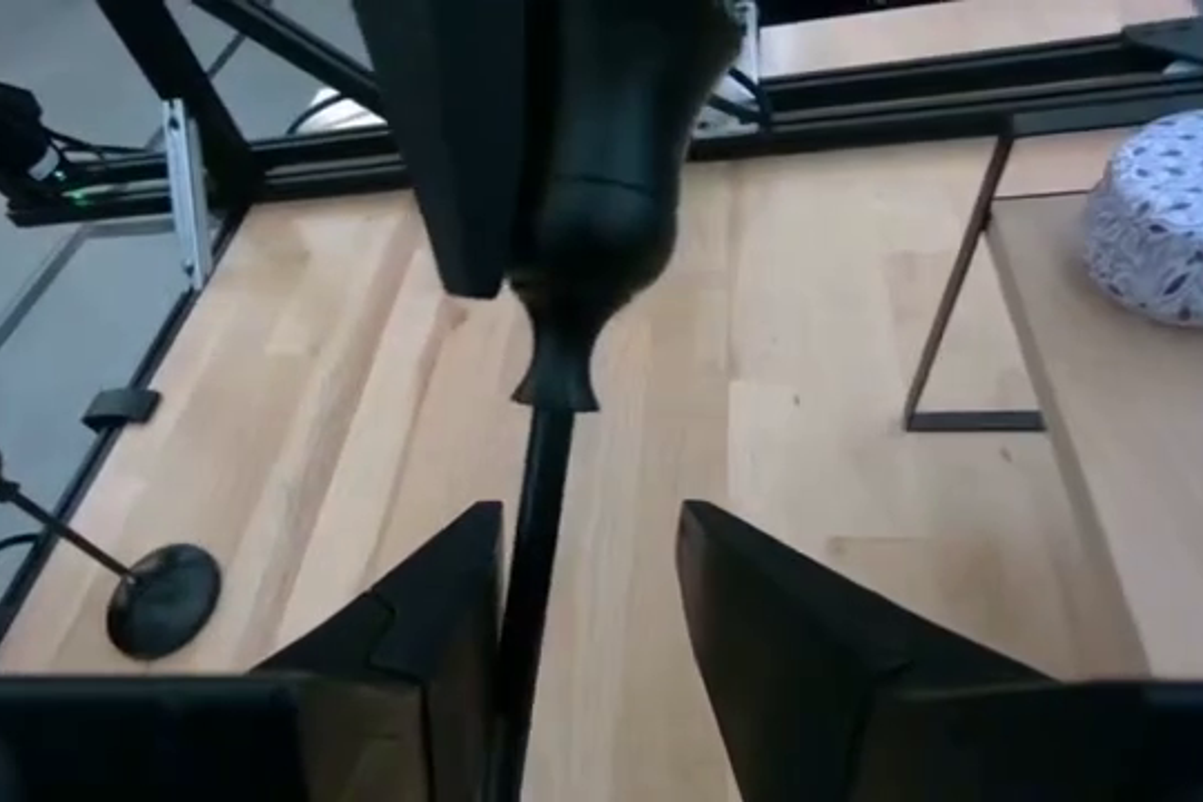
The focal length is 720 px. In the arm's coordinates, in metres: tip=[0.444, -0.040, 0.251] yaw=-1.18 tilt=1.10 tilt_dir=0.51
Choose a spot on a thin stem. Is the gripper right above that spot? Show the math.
Thin stem: at (540, 504)
Where the gripper would land: (588, 526)
Error right in the picture ≈ -0.003 m
Error up in the picture ≈ -0.008 m, after correcting for the viewing angle (in raw pixels, the point is above the landing spot)
Picture right, in the arm's axes = (cos(yaw), sin(yaw)) = (cos(-1.18), sin(-1.18)) = (0.381, -0.925)
Picture up, in the arm's axes = (-sin(yaw), cos(yaw)) = (0.925, 0.381)
Move = error right × picture right + error up × picture up = -0.003 × (0.381, -0.925) + (-0.008) × (0.925, 0.381) = (-0.009, 0.000) m
Goal = tip + move = (0.444, -0.040) + (-0.009, 0.000) = (0.435, -0.040) m
Length of the move = √((-0.009)² + 0.000²) = 0.009 m
Lined up (within 0.02 m)? 0.009 < 0.02, so yes
